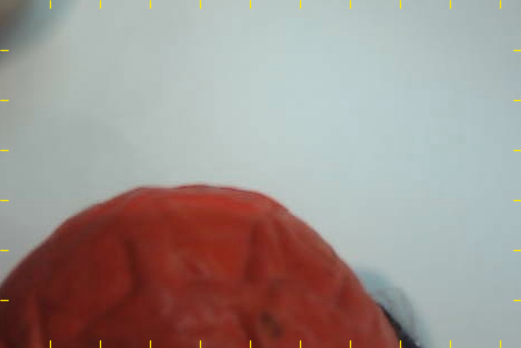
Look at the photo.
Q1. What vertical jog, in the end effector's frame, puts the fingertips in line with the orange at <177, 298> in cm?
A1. 2.1 up

